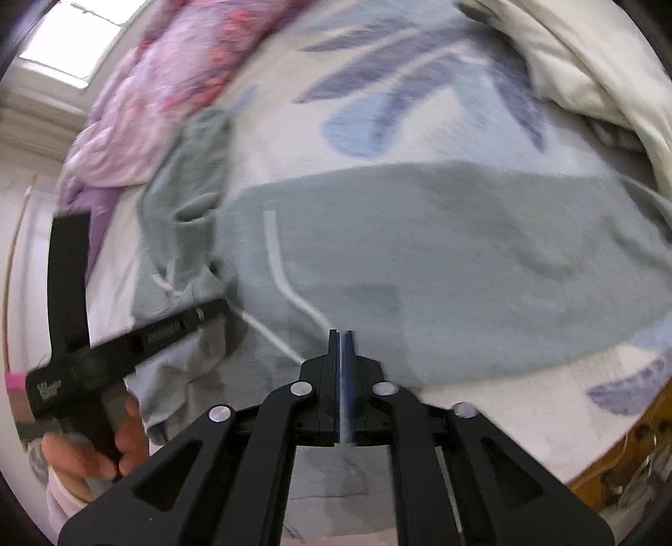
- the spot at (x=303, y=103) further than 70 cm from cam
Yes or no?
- No.
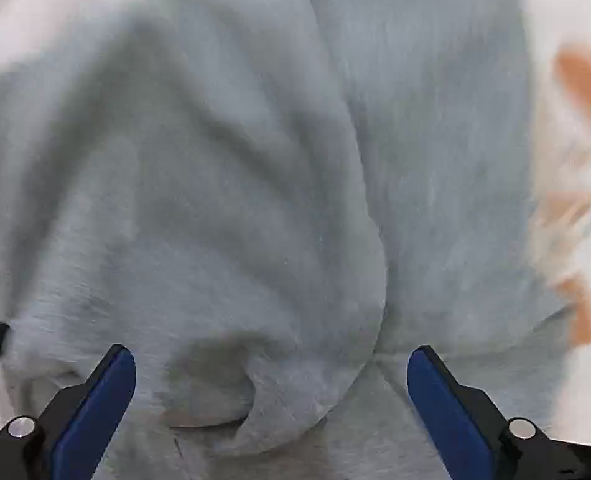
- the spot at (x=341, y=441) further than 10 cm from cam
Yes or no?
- Yes.
